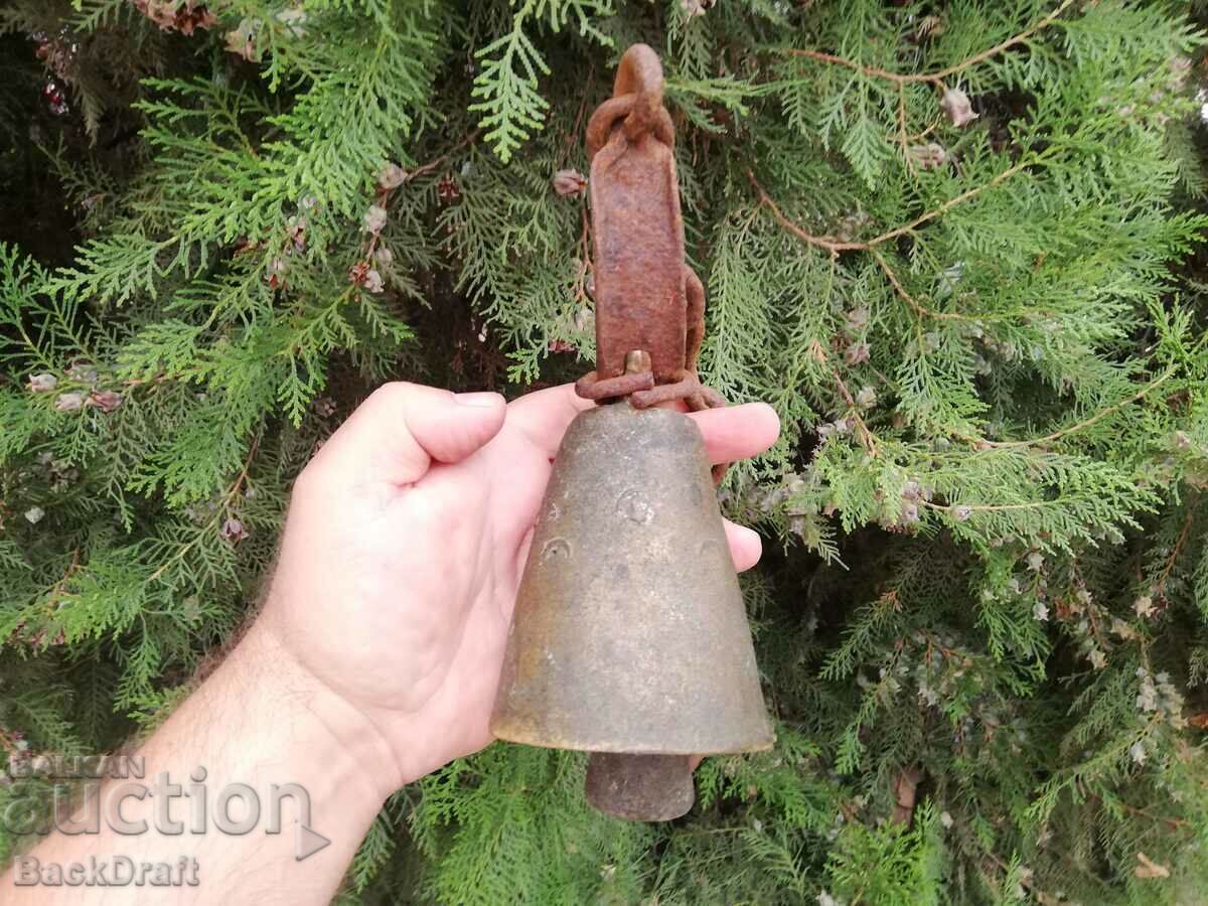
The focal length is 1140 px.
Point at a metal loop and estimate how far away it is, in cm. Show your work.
Pixel: (632, 131)
Edges: (587, 125), (670, 122)
Span in the image = √((670 - 587)² + (125 - 122)²) = 83 px
Actual span ≈ 2.4 cm
Depth = focal length × actual span / span in the image = 1140 × 2.4 / 83 = 33.0 cm
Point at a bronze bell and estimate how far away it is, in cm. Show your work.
Pixel: (635, 509)
Edges: (629, 817), (641, 44)
Span in the image = √((641 - 629)² + (817 - 44)²) = 773 px
Actual span ≈ 22.8 cm
Depth = focal length × actual span / span in the image = 1140 × 22.8 / 773 = 33.6 cm
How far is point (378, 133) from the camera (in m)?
0.403
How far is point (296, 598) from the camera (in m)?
0.423
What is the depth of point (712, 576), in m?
0.344
